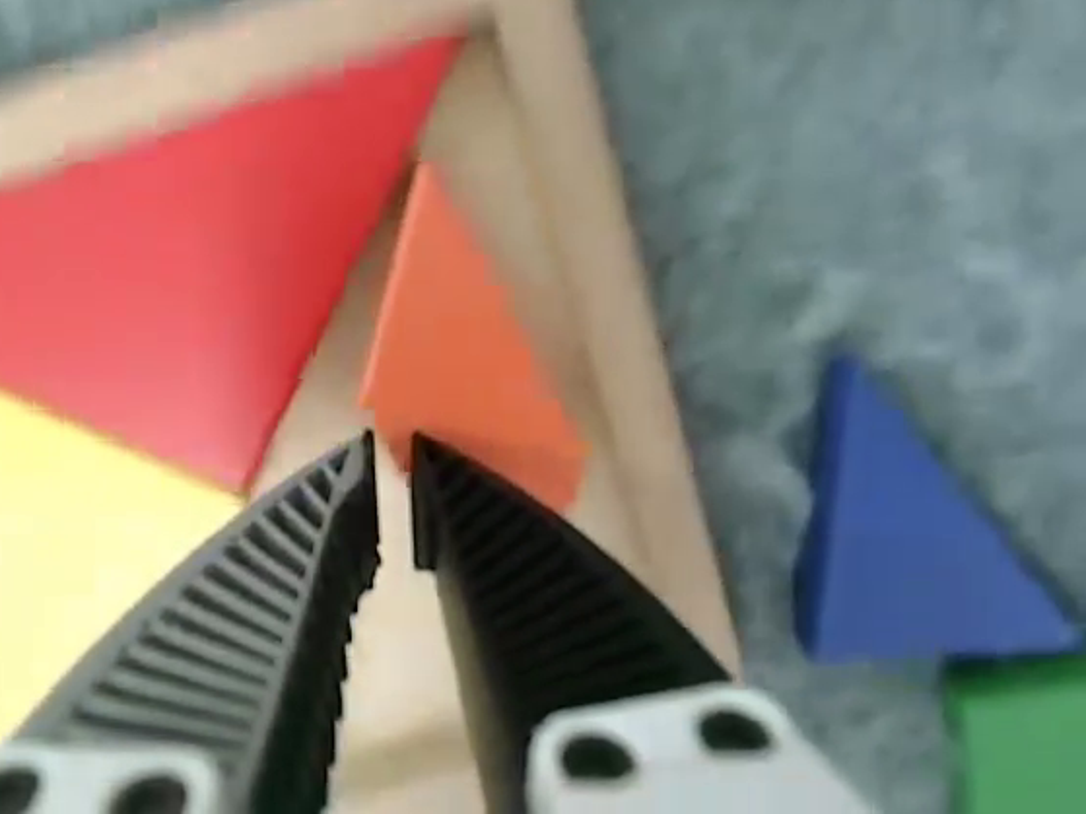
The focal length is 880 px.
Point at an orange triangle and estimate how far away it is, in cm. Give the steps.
Position in the image: (465, 358)
Opposite edges: (362, 401), (518, 325)
Size in the image = sqrt((518 - 362)**2 + (401 - 325)**2) = 174 px
Actual size ~ 2.4 cm
Depth = focal length * actual size / size in the image = 880 * 2.4 / 174 = 12.1 cm
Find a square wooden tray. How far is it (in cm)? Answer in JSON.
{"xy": [570, 173], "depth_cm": 11.8}
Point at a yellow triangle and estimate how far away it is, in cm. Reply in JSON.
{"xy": [24, 533], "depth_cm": 12.3}
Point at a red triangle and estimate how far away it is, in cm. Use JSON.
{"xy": [160, 280], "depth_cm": 11.6}
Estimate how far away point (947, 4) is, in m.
0.124
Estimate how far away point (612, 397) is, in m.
0.126
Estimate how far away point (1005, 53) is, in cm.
12.6
